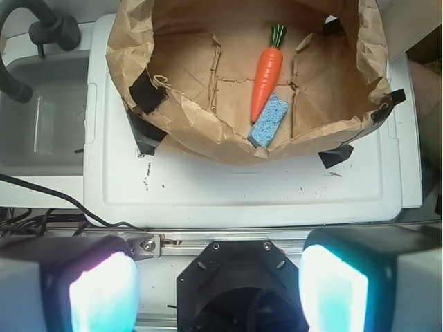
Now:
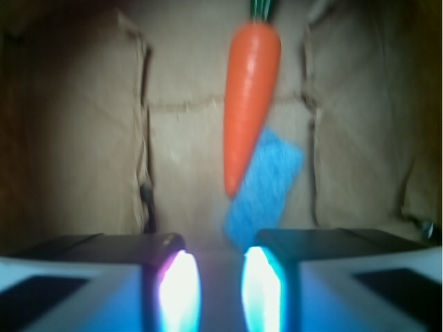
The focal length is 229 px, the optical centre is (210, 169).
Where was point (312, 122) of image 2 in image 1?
[294, 94]
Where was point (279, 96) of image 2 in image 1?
[280, 81]
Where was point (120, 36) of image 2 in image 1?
[208, 44]
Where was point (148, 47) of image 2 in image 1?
[220, 51]
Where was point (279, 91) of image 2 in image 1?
[280, 80]
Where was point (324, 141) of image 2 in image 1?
[299, 104]
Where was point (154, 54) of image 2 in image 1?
[222, 55]
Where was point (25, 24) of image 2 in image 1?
[157, 26]
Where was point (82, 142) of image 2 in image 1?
[180, 90]
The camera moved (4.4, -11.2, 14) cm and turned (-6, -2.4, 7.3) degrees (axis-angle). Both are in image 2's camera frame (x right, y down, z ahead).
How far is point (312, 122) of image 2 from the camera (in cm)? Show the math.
Same point in image 1: (294, 94)
Lens distortion: small
Corrected for the turn = (294, 94) rotated by (6, 2.4, -7.3) degrees = (297, 53)
Shift in y = 53 - 122 = -69 px
Pixels from centre = 53 - 169 = -116 px
Depth = (focal length · move down - pixels from centre · move ahead) / shift = (229 · (-11.2) - (-116) · 14) / (-69) = (-2564.8 - (-1624)) / (-69) = -940.8 / (-69) = 13.6 cm
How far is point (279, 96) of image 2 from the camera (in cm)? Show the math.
Same point in image 1: (280, 81)
Lens distortion: small
Corrected for the turn = (280, 81) rotated by (6, 2.4, -7.3) degrees = (280, 41)
Shift in y = 41 - 96 = -55 px
Pixels from centre = 41 - 169 = -128 px
Depth = (focal length · move down - pixels from centre · move ahead) / shift = (229 · (-11.2) - (-128) · 14) / (-55) = (-2564.8 - (-1792)) / (-55) = -772.8 / (-55) = 14.1 cm
